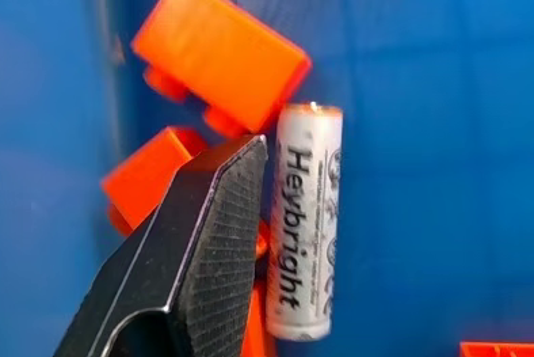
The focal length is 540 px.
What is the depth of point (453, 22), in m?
0.129
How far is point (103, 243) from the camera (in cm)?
12.4
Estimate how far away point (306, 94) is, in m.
0.129
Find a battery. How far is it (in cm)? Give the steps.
Location: (305, 183)
Opposite edges: (296, 340), (311, 103)
Size in the image = sqrt((311 - 296)**2 + (340 - 103)**2) = 237 px
Actual size ~ 5.2 cm
Depth = focal length * actual size / size in the image = 540 * 5.2 / 237 = 11.8 cm
